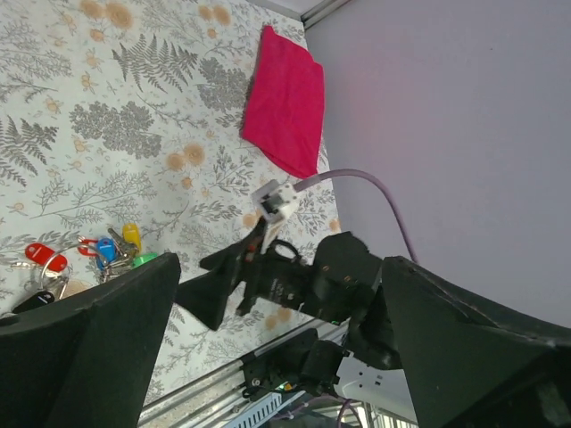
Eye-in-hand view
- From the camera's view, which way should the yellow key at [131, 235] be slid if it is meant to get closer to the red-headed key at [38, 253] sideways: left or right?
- Left
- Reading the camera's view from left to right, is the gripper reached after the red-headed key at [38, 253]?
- Yes
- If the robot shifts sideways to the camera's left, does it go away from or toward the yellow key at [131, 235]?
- Toward
